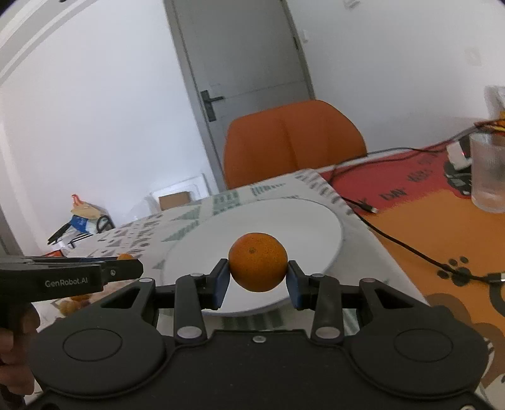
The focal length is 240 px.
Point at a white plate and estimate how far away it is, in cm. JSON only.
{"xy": [309, 231], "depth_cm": 27.4}
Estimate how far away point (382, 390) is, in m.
0.033
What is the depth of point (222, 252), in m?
0.302
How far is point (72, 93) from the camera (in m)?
1.307
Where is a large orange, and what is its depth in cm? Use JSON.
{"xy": [256, 256], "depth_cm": 12.0}
